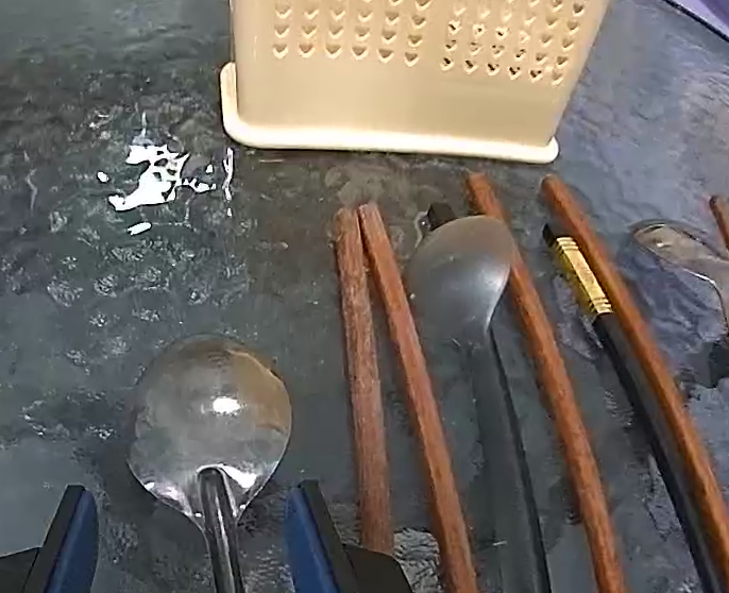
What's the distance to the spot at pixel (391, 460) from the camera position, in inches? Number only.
6
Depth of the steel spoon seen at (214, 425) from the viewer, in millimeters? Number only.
135
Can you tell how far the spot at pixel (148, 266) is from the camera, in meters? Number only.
0.18
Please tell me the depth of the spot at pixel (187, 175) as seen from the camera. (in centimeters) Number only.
21
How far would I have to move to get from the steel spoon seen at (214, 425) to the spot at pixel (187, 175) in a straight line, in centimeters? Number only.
11
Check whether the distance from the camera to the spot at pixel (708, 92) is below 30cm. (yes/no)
no
